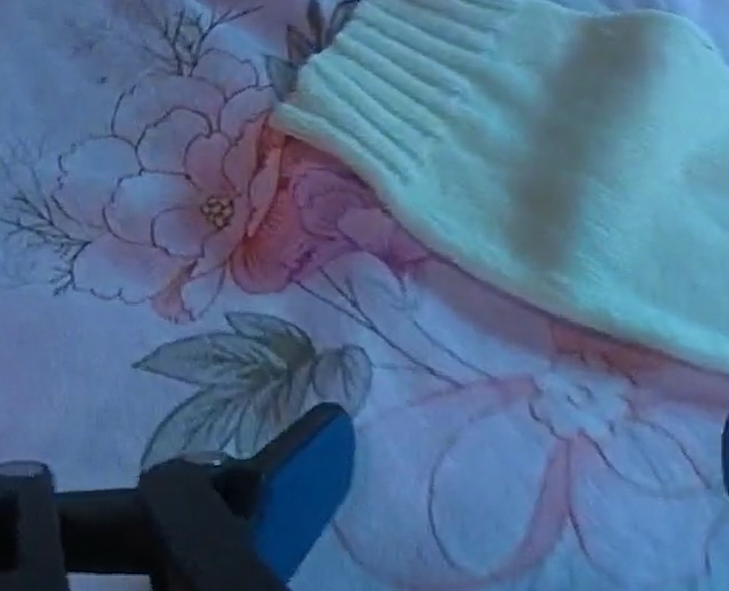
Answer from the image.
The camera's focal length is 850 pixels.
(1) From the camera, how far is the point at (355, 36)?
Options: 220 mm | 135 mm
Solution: 220 mm
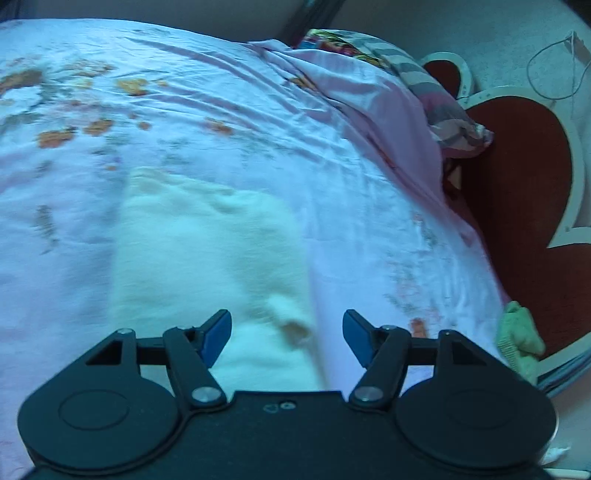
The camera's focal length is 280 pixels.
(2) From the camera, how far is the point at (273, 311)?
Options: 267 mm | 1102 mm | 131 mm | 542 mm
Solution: 267 mm
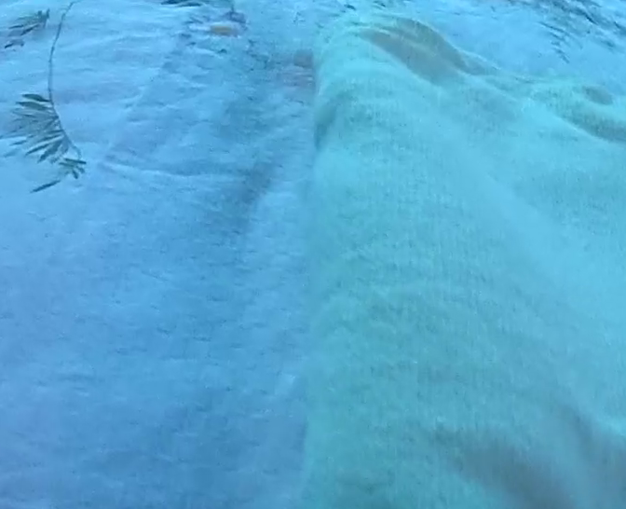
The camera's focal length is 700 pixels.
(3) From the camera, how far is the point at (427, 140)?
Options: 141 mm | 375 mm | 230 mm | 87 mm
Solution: 230 mm
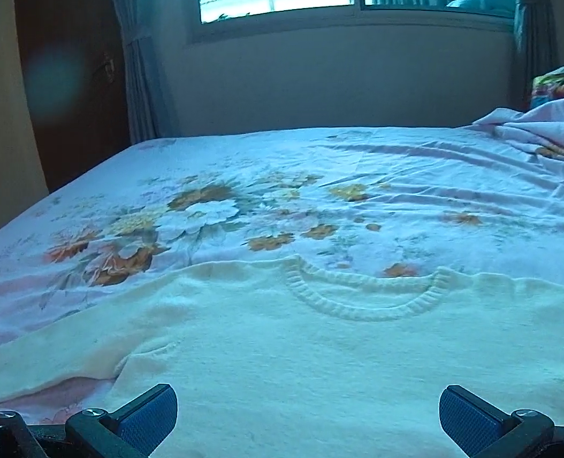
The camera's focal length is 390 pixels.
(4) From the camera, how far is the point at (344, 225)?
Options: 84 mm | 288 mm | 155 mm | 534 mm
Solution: 534 mm
